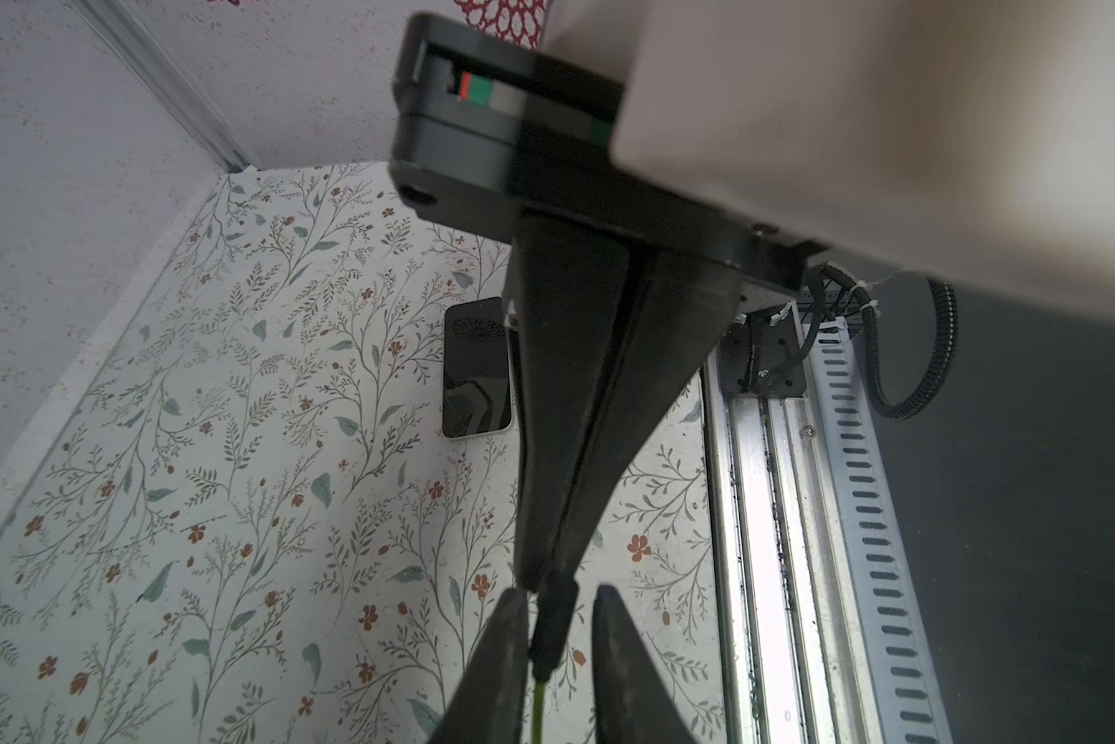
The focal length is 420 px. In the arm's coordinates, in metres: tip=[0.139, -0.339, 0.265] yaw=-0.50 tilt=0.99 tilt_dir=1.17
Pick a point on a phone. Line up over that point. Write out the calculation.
Phone: at (475, 409)
Where the gripper would land: (572, 607)
Gap right in the image ~ -0.130 m
Gap up in the image ~ 0.165 m
Image right, in the arm's axes = (cos(yaw), sin(yaw)) = (cos(-0.50), sin(-0.50)) = (0.878, -0.479)
Image up, in the arm's axes = (-sin(yaw), cos(yaw)) = (0.479, 0.878)
Move = gap right * image right + gap up * image up = -0.130 * (0.878, -0.479) + 0.165 * (0.479, 0.878) = (-0.035, 0.207) m
Goal = tip + move = (0.139, -0.339) + (-0.035, 0.207) = (0.104, -0.132) m
Distance to move = sqrt((-0.035)**2 + 0.207**2) = 0.210 m
Lined up to begin with (within 0.02 m)? 0.210 >= 0.02, so no
